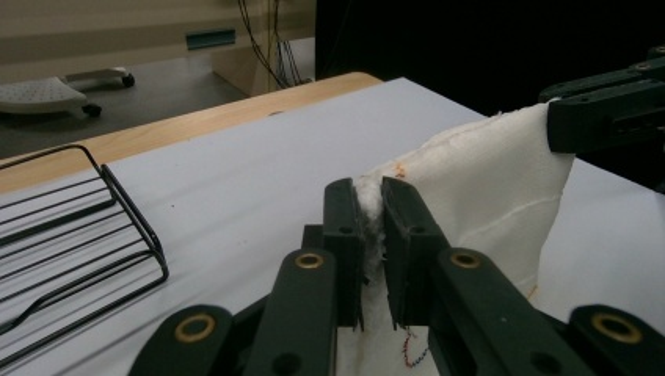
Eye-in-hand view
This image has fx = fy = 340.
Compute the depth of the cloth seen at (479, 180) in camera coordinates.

That's 123 millimeters.

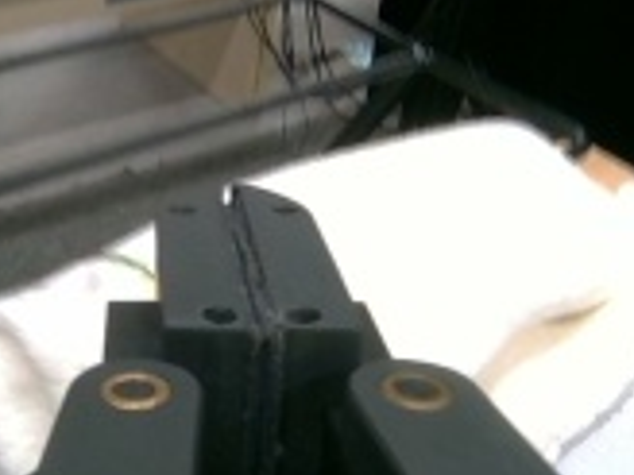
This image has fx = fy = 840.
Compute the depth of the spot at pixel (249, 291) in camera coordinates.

That's 86 millimeters.

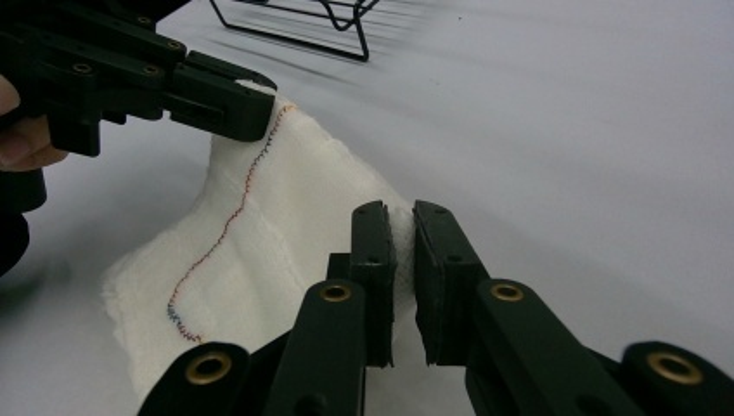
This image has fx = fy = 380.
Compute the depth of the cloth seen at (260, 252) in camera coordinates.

That's 176 millimeters.

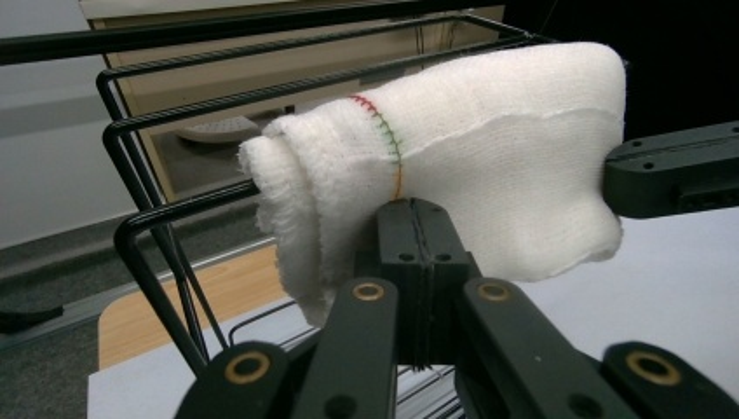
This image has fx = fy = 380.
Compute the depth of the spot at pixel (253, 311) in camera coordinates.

That's 374 millimeters.

